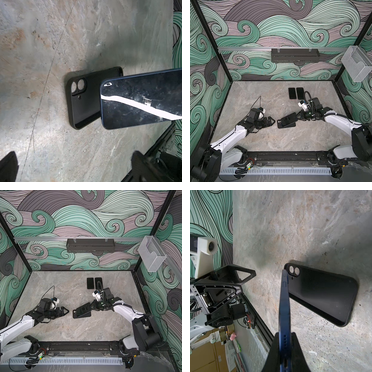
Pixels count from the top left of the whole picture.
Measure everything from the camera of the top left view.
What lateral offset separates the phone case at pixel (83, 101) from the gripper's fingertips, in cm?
For the phone case at pixel (83, 101): 1.8 centimeters right.
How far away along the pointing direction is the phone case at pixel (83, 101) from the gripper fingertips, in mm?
It's 107 millimeters.
